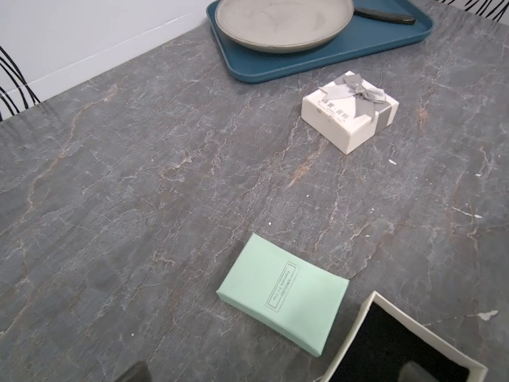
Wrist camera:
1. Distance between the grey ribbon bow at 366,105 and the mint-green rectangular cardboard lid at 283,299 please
21 cm
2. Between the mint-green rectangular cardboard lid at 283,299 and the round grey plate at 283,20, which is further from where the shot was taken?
the round grey plate
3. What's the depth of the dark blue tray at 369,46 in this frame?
35 cm
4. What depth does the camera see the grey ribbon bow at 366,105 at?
27 cm
